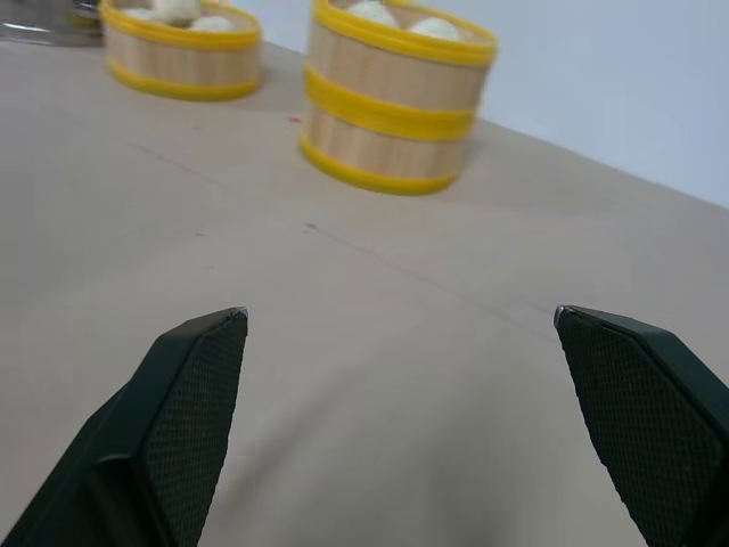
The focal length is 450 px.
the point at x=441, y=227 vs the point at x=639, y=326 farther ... the point at x=441, y=227
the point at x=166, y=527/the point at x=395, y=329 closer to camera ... the point at x=166, y=527
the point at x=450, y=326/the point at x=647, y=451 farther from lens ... the point at x=450, y=326
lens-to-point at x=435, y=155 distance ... 384 millimetres
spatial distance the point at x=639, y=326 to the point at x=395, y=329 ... 163 millimetres
